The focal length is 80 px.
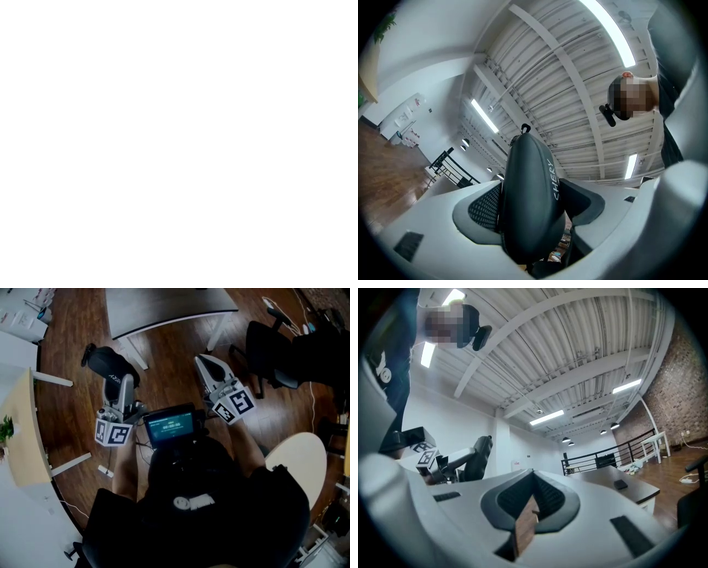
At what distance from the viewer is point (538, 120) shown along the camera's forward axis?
237.4 centimetres

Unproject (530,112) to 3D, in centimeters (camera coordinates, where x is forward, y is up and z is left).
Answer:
(227.4, 72.5, -0.5)

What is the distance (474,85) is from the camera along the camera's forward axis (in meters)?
2.38

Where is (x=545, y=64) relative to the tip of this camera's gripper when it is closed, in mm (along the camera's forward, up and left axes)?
(1232, 1572, -301)

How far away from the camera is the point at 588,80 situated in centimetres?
121.8

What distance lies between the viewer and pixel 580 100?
5.102 feet

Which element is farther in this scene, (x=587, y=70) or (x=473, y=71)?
(x=473, y=71)

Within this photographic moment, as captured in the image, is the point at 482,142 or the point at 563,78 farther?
the point at 482,142

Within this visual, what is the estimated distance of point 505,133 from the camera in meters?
3.51

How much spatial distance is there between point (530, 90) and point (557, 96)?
2.209 feet

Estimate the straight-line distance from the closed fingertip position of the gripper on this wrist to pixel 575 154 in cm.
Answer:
302.4

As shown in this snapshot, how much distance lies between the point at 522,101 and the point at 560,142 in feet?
5.74

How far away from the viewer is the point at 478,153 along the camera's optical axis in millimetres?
5789

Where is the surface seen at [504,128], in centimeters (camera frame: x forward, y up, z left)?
(328.4, 39.6, 109.7)

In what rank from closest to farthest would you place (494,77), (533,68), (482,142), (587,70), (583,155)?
1. (587,70)
2. (533,68)
3. (494,77)
4. (583,155)
5. (482,142)

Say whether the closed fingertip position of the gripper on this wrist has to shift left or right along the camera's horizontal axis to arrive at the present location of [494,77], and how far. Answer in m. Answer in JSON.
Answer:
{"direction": "left", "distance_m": 0.997}

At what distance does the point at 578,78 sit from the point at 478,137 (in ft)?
18.08

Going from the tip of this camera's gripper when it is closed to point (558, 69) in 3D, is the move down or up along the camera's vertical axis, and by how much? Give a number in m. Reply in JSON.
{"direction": "up", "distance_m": 1.433}

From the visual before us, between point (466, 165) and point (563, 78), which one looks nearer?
point (563, 78)

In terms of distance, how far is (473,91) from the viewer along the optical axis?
2.62m

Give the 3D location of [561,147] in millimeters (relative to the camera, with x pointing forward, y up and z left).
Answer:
(2701, -329, -1056)

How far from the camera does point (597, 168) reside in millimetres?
2551

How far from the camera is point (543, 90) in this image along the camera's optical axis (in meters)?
1.75

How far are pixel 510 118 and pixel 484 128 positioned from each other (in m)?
1.55

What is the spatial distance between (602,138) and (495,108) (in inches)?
138.27

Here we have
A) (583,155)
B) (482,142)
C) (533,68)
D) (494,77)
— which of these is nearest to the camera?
(533,68)

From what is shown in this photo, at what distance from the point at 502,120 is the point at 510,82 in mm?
1479
